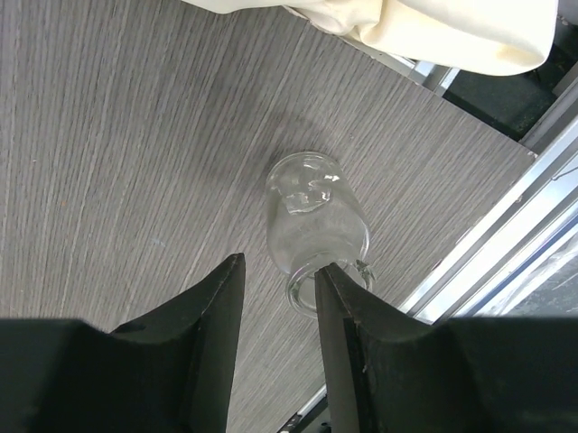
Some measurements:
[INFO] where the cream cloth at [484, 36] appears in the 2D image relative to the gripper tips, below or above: above
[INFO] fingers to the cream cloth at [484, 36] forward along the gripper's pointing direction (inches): 2.8
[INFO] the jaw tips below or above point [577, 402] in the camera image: above
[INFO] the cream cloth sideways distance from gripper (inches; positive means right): 3.4
